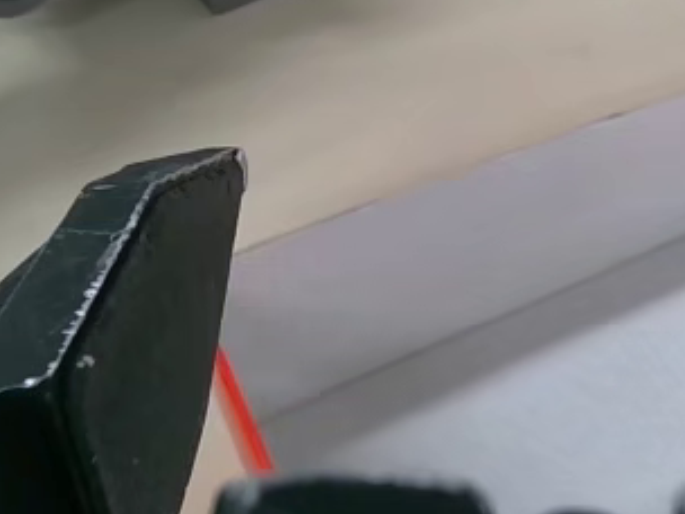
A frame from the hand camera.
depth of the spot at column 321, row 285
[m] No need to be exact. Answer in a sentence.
The spot at column 321, row 285 has a depth from the camera of 0.25 metres.

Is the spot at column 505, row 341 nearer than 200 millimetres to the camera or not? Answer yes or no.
no

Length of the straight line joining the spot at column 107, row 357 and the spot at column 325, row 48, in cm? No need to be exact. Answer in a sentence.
The spot at column 107, row 357 and the spot at column 325, row 48 sit about 34 centimetres from each other.

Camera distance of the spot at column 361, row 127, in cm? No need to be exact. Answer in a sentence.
Seen from the camera, the spot at column 361, row 127 lies at a depth of 36 centimetres.

